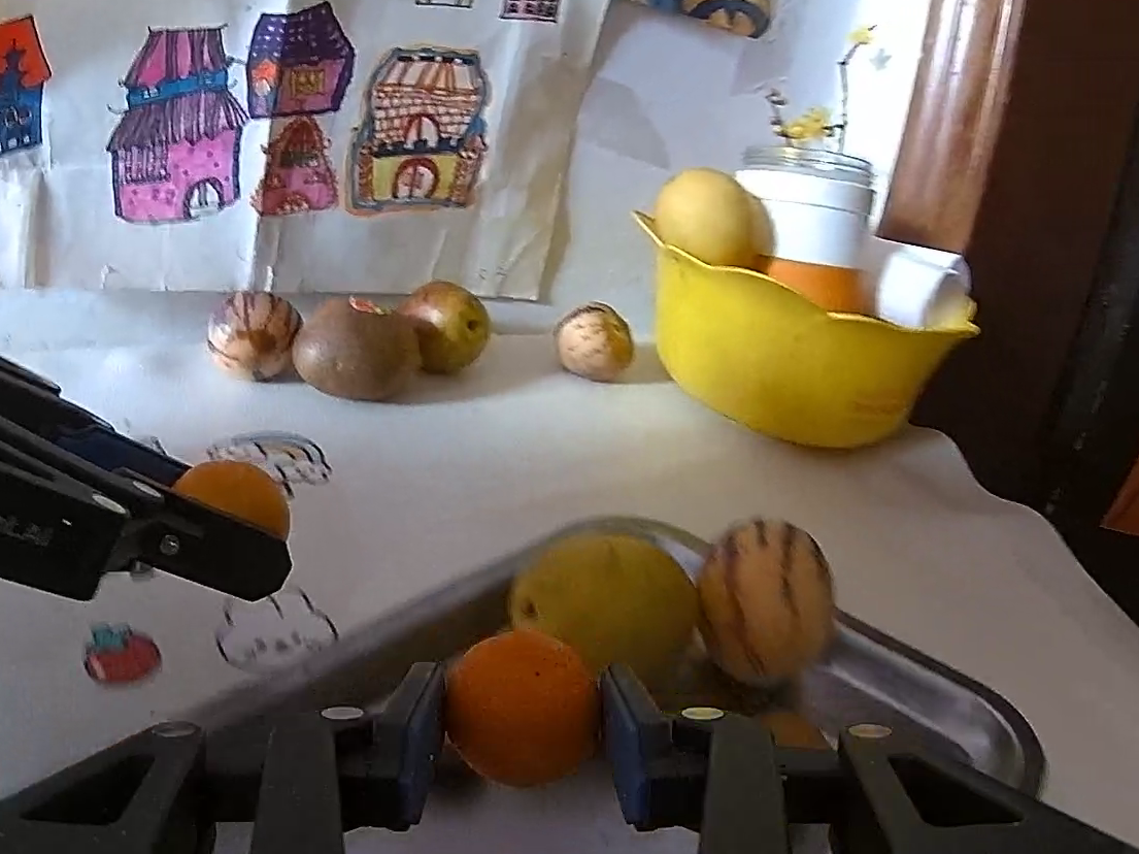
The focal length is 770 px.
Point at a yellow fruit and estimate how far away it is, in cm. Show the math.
Location: (602, 602)
Edge pixels: (514, 579), (698, 624)
Size in pixels = √((698 − 514)² + (624 − 579)²) = 189 px
Real size ≈ 5.7 cm
Distance = focal length × real size ÷ size in pixels = 770 × 5.7 ÷ 189 = 23.2 cm
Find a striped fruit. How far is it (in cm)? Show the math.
Location: (767, 602)
Edge pixels: (754, 518), (778, 687)
Size in pixels = √((778 − 754)² + (687 − 518)²) = 171 px
Real size ≈ 5.7 cm
Distance = focal length × real size ÷ size in pixels = 770 × 5.7 ÷ 171 = 25.7 cm
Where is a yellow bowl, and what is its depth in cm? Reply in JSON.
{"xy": [803, 365], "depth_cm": 38.2}
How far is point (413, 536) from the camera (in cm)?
31.0
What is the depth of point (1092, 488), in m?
0.606
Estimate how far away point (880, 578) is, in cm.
33.4
